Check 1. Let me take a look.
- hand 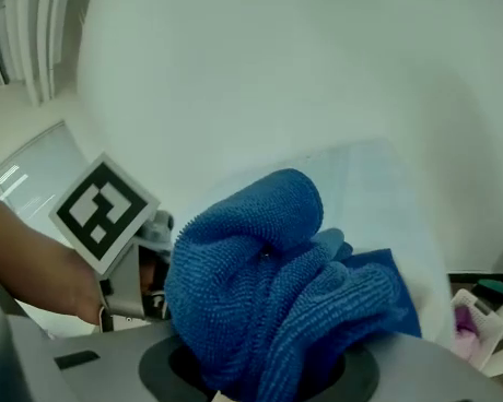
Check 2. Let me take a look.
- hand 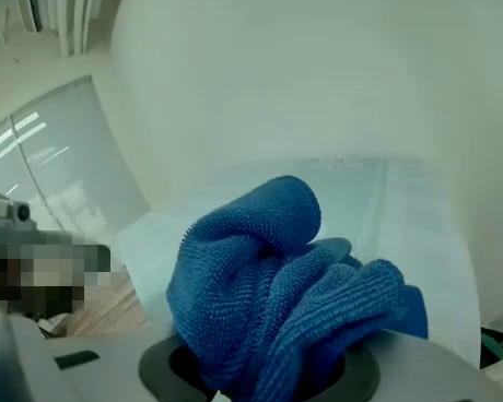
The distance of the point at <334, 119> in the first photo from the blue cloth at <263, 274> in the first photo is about 588 mm.
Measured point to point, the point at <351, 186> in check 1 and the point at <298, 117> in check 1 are 374 mm apart.
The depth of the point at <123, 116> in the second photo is 1232 mm.
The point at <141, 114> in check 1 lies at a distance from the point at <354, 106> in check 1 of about 1179 mm.
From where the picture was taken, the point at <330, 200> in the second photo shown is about 290 mm away.
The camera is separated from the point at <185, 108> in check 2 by 866 mm.
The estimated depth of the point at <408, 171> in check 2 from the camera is 303 mm.
